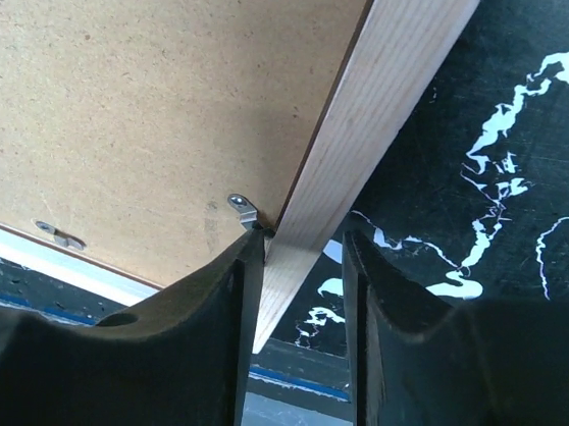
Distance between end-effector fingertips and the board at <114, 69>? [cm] 7.5 cm
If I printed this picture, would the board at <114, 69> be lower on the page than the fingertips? no
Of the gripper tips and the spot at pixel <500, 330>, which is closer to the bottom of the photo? the spot at pixel <500, 330>
